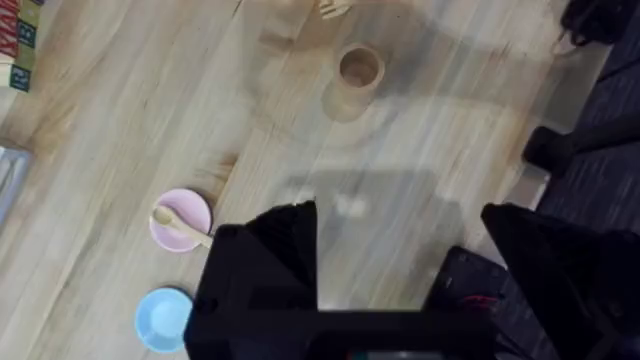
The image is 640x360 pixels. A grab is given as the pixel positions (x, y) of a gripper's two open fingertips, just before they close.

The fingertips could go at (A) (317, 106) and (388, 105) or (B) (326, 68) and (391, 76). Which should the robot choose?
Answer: B

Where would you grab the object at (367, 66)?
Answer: [[326, 74], [390, 81]]

